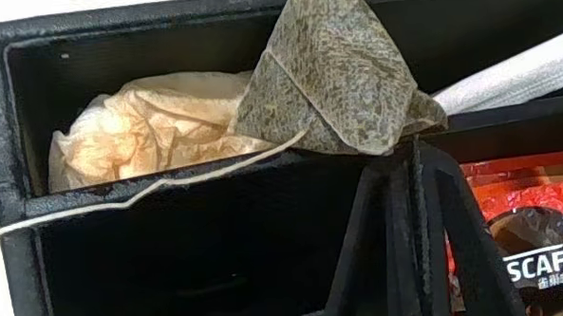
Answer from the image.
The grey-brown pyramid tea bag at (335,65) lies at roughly 0.12 meters from the camera.
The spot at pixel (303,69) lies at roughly 0.12 meters from the camera.
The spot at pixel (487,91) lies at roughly 0.17 meters from the camera.
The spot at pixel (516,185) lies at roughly 0.16 meters from the camera.
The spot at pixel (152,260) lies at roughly 0.16 meters from the camera.
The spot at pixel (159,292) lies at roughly 0.18 meters from the camera.
